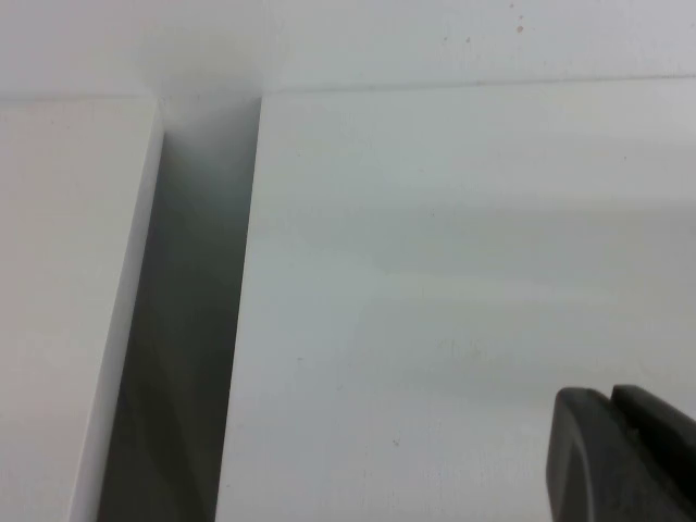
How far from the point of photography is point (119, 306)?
383 mm

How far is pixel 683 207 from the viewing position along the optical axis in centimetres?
43.8

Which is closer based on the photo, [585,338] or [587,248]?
[585,338]

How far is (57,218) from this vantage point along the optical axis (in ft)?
1.440

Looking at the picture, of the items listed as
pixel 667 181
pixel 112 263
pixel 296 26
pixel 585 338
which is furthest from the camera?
pixel 296 26

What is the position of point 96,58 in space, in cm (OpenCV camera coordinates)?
(-20.8, -17.8, 55.7)

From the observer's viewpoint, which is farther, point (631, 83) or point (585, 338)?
point (631, 83)

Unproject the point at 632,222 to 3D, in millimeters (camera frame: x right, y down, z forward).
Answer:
(185, -31, 425)

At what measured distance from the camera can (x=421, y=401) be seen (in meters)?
0.316

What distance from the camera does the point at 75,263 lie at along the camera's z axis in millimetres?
401

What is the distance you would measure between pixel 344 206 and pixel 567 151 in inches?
7.11

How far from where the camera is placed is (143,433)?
0.835 m

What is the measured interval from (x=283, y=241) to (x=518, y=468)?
201 millimetres

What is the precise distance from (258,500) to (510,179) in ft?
0.964

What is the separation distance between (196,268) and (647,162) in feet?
1.449

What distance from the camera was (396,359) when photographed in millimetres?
337

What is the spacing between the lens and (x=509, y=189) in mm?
458

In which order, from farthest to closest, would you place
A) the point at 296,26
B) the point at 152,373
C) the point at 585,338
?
the point at 152,373 → the point at 296,26 → the point at 585,338

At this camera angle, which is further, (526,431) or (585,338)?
(585,338)

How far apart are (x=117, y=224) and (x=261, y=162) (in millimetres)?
116

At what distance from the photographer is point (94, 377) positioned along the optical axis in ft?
1.093

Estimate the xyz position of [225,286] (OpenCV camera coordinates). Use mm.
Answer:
(-129, 18, 716)

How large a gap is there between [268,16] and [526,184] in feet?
0.833
